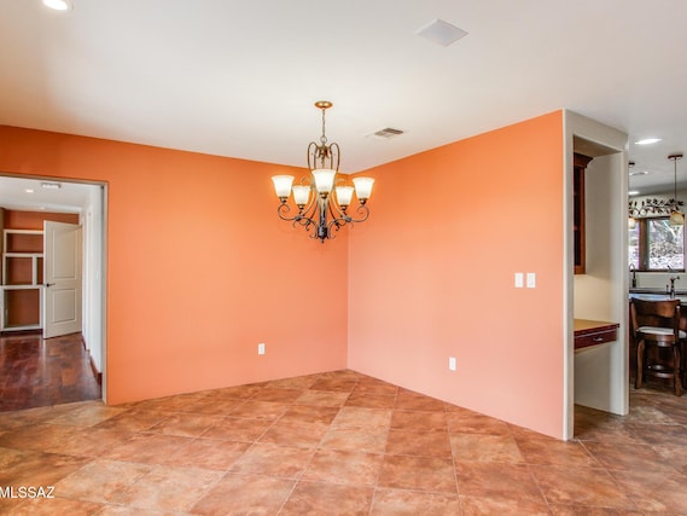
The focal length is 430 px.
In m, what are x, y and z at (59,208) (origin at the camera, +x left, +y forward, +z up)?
(5.42, 8.13, 0.95)

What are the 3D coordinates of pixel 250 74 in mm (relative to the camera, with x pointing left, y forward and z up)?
(568, 2621, 1120)

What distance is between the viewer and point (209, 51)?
2.33m

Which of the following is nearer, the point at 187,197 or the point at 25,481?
the point at 25,481

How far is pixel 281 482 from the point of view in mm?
2609

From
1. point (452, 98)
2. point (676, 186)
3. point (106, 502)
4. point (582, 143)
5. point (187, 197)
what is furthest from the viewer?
point (676, 186)

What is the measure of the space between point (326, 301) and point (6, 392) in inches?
135

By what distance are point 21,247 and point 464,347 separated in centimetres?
869

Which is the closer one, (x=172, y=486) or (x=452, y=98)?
(x=172, y=486)

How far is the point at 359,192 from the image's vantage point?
3262 mm

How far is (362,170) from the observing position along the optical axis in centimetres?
527

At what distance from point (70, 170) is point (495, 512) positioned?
13.6 feet

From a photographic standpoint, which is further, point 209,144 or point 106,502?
point 209,144

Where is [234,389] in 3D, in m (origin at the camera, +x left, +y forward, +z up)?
(1.14, 4.50, -1.38)

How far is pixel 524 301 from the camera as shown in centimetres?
350

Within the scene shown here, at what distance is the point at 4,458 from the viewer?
2.86 metres

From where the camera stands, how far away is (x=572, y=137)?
10.9ft

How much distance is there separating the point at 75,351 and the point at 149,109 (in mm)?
4760

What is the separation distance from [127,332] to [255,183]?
2.01 meters

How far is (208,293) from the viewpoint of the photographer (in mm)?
4451

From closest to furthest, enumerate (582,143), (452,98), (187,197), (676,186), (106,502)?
(106,502) → (452,98) → (582,143) → (187,197) → (676,186)

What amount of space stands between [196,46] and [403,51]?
3.65ft

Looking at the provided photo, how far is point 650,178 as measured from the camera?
19.2 ft
